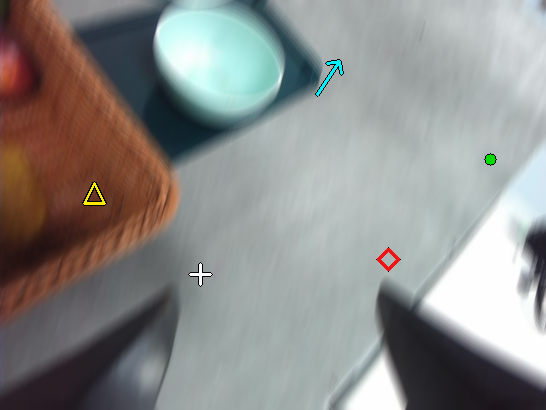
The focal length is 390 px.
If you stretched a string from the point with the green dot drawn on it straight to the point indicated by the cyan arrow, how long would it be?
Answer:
254 millimeters
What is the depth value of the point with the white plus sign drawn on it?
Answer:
330 millimeters
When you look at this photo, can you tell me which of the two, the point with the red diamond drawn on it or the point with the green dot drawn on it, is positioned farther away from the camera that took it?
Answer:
the point with the green dot drawn on it
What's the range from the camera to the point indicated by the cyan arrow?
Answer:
508 millimeters
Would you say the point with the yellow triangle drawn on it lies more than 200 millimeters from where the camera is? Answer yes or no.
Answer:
yes
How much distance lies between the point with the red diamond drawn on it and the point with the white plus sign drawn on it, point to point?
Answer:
201 millimeters
